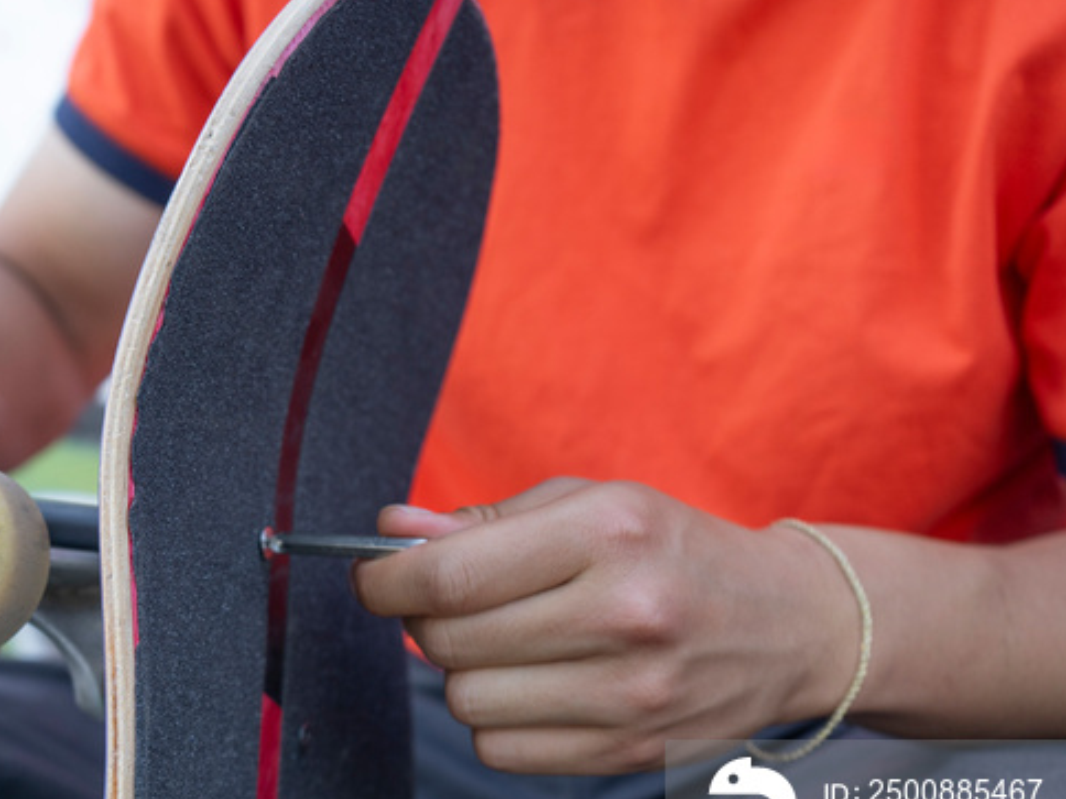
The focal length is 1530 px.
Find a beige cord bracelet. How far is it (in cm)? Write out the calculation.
Location: (860, 652)
Edges: (813, 749), (840, 549)
Apparent size = sqrt((840 - 813)^2 + (749 - 549)^2) = 202 px
Physical size: about 6.1 cm
Distance from the camera = focal length * physical size / apparent size = 1530 * 6.1 / 202 = 46.2 cm
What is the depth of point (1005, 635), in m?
0.482
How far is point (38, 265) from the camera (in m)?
0.660
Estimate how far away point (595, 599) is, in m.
0.411
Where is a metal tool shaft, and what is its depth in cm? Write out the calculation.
Location: (333, 544)
Edges: (258, 542), (421, 542)
Apparent size = 421 - 258 = 163 px
Physical size: about 4.4 cm
Distance from the camera = focal length * physical size / apparent size = 1530 * 4.4 / 163 = 41.3 cm
